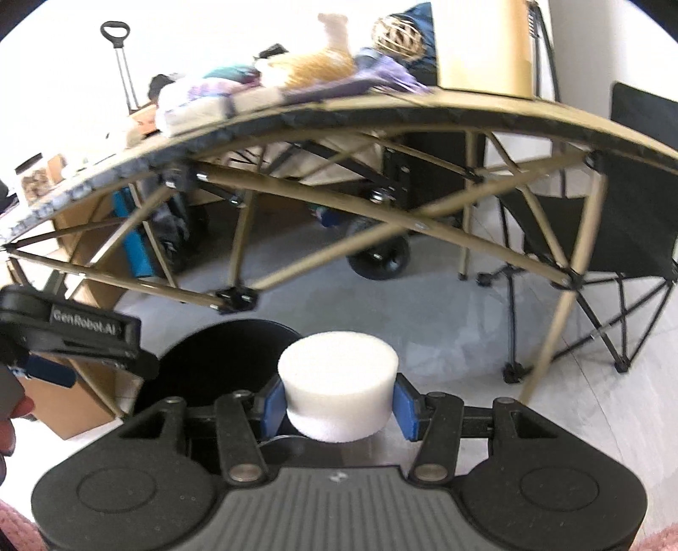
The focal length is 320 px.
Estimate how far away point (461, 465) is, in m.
0.451
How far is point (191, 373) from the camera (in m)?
0.366
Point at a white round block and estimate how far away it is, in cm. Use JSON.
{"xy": [337, 377], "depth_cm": 11.1}
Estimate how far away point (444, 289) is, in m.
0.802
